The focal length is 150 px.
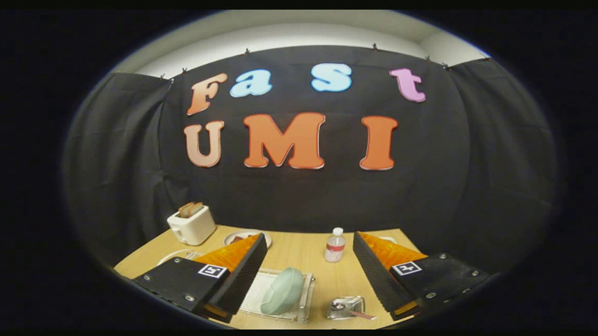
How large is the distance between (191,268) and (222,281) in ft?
0.07

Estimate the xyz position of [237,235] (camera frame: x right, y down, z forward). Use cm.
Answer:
(-27.5, 30.8, 57.0)

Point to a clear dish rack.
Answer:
(307, 295)

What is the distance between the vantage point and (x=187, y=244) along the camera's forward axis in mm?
414

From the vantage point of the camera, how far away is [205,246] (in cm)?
44.6

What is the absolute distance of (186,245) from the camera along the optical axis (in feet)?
1.36

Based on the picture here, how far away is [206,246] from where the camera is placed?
1.484 feet

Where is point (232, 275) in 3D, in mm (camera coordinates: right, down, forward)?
(-38, 65, 62)

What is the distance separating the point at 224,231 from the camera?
592 mm

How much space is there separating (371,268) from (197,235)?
0.63 metres

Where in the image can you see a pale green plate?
[282,290]

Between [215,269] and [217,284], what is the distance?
0.01 metres

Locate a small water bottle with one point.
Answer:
(335, 245)

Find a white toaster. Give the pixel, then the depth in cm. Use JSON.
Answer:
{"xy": [192, 225], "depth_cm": 42.2}

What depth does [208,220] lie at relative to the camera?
52.7 centimetres

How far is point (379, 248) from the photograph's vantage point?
0.302 feet

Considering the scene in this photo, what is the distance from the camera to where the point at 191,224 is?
0.41m

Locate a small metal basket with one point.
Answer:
[342, 306]
